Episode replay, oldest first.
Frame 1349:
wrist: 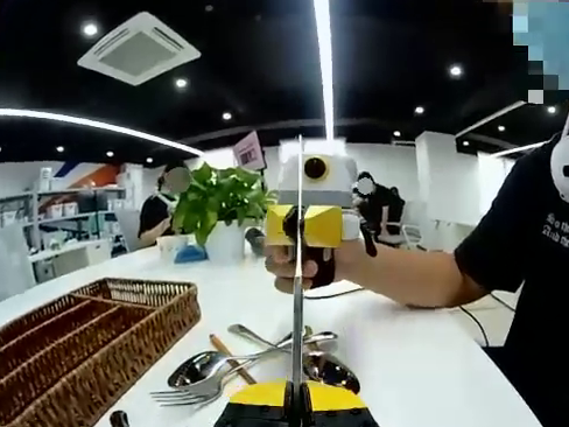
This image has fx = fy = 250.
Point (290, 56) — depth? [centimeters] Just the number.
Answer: 255
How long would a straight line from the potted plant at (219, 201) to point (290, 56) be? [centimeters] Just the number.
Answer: 265
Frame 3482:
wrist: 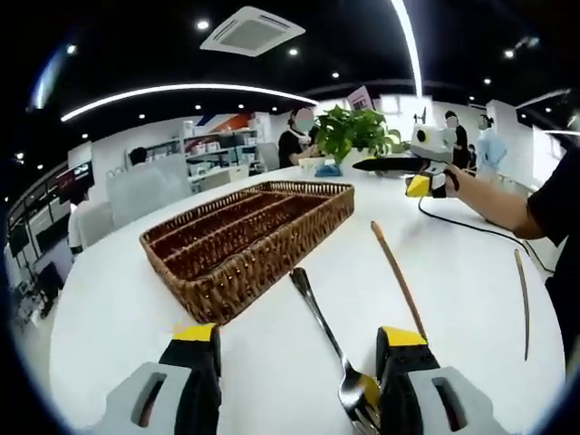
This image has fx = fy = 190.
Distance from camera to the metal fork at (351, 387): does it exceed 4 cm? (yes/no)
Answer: yes
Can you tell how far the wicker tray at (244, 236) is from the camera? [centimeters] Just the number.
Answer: 26
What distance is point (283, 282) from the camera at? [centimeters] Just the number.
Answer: 20
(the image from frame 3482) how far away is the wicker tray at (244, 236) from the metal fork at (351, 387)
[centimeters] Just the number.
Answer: 23
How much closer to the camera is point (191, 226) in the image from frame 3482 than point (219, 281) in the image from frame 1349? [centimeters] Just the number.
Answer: 26
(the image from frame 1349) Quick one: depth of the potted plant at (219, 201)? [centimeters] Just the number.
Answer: 70
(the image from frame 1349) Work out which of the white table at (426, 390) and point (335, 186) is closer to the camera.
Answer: white table at (426, 390)
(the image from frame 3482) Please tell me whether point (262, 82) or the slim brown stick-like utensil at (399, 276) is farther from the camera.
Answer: point (262, 82)
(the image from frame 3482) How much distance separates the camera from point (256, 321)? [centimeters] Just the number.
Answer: 15
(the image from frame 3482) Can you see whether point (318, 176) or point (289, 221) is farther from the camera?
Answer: point (318, 176)
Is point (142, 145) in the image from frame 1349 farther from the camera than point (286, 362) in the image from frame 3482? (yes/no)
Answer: yes
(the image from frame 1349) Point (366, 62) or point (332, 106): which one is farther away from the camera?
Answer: point (332, 106)
